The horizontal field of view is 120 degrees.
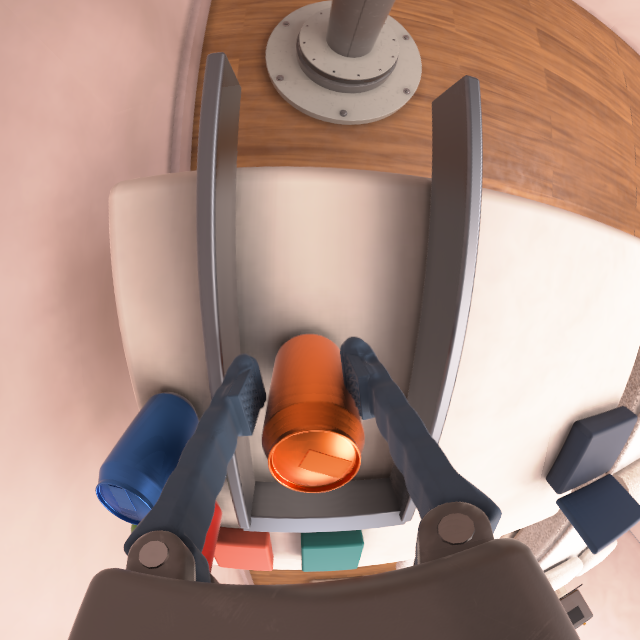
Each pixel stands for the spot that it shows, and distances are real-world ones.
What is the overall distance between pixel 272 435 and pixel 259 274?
128 millimetres

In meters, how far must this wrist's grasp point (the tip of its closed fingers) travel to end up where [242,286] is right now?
0.09

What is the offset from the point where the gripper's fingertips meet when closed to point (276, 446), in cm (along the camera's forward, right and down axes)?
(-3.5, -1.1, 3.1)

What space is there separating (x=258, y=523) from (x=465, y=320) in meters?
0.26

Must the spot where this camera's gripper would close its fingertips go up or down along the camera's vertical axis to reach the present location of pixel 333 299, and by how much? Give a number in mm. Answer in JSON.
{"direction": "up", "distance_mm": 46}

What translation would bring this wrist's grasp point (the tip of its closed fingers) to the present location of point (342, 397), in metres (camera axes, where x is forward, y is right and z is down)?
(-0.016, 0.022, 0.011)

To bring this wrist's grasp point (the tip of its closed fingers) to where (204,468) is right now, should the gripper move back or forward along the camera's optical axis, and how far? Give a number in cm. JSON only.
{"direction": "back", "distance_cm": 7.7}

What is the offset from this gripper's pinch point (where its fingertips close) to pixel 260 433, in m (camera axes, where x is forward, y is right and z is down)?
(0.101, -0.046, 0.078)

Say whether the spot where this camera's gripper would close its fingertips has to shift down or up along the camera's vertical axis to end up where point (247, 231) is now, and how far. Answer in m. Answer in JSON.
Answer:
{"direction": "up", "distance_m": 0.096}

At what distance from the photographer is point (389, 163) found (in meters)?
0.93

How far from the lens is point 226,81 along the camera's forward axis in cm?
13.9

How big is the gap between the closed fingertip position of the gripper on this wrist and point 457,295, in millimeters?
109

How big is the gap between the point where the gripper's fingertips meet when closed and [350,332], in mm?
84

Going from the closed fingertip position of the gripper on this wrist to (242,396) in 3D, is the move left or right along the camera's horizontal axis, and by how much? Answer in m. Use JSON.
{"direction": "left", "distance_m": 0.026}

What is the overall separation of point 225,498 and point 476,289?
34.8 cm

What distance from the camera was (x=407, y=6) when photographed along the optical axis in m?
0.70

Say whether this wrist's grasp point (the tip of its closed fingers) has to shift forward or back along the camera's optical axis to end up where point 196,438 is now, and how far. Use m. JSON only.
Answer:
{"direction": "back", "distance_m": 0.066}

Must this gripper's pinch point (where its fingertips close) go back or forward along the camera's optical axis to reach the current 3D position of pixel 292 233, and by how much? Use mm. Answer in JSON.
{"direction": "forward", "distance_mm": 46}

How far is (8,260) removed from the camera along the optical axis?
26.3 centimetres

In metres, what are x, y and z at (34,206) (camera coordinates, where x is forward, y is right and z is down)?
(0.300, -0.440, -0.175)
